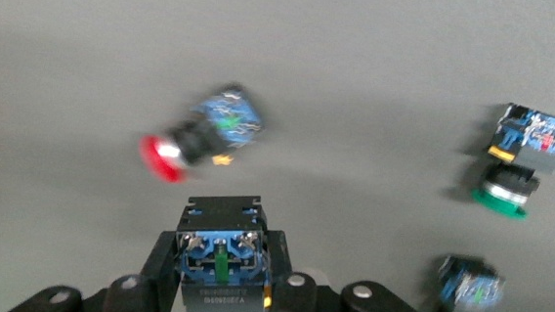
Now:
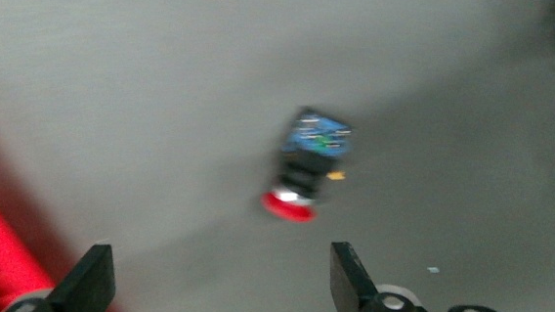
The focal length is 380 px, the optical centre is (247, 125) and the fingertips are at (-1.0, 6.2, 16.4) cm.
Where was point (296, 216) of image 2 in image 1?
[161, 173]
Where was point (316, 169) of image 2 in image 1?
[211, 142]
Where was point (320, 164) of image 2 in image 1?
[214, 139]
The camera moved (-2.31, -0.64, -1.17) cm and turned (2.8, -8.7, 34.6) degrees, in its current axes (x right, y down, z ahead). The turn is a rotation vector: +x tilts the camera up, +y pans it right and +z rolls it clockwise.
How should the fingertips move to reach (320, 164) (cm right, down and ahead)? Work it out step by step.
Same point in image 1: (214, 139)
Lens distortion: small
Without the rotation = (214, 139) rotated by (-2.8, 8.7, -34.6) degrees = (288, 156)
Disparity in x = 288 - 320 = -32 px
Pixels from centre = 288 - 247 = 41 px
Depth = (focal length * move right - pixels from centre * move ahead) / disparity = (380 * (-2.31) - 41 * (-1.17)) / (-32) = (-877.8 - (-47.97)) / (-32) = -829.83 / (-32) = 25.9 cm
Right of the camera = (x - centre x) * depth / focal length = (320 - 247) * 25.9 / 380 = 5.0 cm
Down from the camera = (y - centre y) * depth / focal length = (164 - 125) * 25.9 / 380 = 2.7 cm
From the fingertips = (right, down, depth) - fingertips = (5.0, 2.7, 25.9) - (-1.0, 6.2, 16.4) = (6.0, -3.5, 9.5) cm
Between the fingers? no
